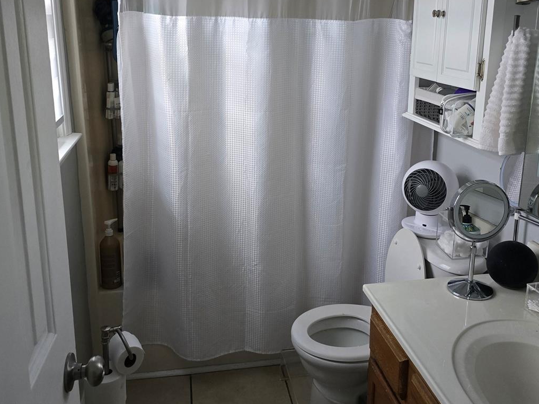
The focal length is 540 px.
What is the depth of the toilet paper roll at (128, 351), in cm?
176.2
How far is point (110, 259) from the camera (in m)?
2.199
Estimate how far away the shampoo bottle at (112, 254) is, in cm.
224.1
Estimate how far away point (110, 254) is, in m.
2.199
